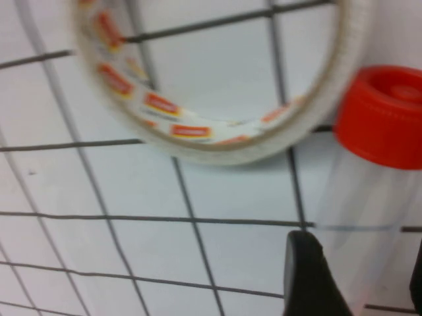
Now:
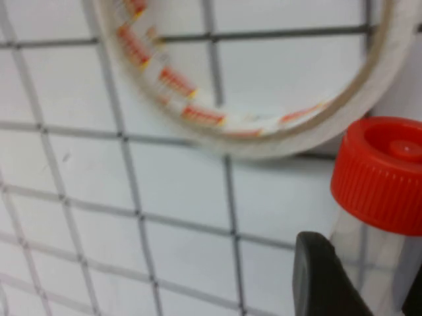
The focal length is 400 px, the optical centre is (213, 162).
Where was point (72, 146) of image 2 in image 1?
[35, 162]
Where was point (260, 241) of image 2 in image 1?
[216, 223]
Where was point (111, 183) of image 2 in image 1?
[76, 191]
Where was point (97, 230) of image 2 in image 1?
[73, 237]
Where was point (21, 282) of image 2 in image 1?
[15, 300]
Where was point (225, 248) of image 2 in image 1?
[188, 234]
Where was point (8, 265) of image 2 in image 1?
[1, 285]
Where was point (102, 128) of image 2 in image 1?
[57, 140]
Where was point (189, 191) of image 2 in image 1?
[145, 187]
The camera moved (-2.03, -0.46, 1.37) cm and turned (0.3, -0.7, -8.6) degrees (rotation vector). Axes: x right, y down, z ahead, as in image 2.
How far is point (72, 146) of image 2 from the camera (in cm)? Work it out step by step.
Match in image 1: (35, 162)
Lens distortion: small
With the camera's turn undone = (35, 162) rotated by (-0.3, 0.7, 8.6) degrees = (43, 138)
Shift in x = 43 - 72 = -29 px
Pixels from centre = 43 - 213 = -170 px
Depth = (focal length · move right - pixels from centre · move ahead) / shift = (400 · (-2.03) - (-170) · 1.37) / (-29) = (-812 - (-232.9)) / (-29) = -579.1 / (-29) = 20.0 cm
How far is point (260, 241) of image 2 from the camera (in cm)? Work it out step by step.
Match in image 1: (216, 223)
Lens distortion: small
With the camera's turn undone = (216, 223) rotated by (-0.3, 0.7, 8.6) degrees = (212, 225)
Shift in x = 212 - 260 = -48 px
Pixels from centre = 212 - 213 = -1 px
Depth = (focal length · move right - pixels from centre · move ahead) / shift = (400 · (-2.03) - (-1) · 1.37) / (-48) = (-812 - (-1.37)) / (-48) = -810.63 / (-48) = 16.9 cm
